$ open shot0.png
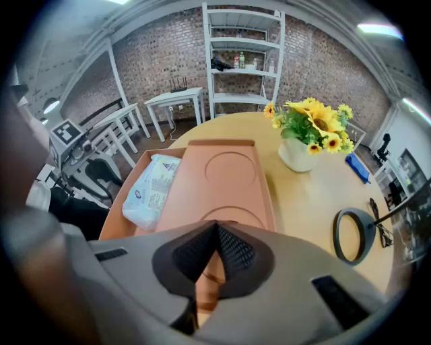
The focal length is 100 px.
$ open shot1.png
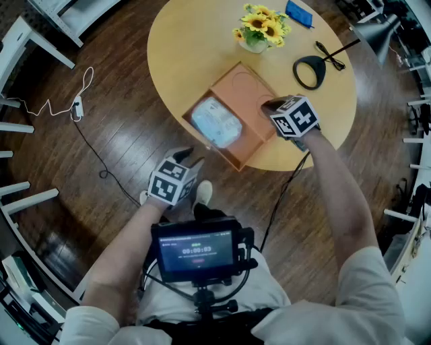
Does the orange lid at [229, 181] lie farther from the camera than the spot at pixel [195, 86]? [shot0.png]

No

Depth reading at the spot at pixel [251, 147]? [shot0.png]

18.8 cm

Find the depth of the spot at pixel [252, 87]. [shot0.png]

156.5 cm

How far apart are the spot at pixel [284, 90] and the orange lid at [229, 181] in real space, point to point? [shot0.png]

244.8 cm

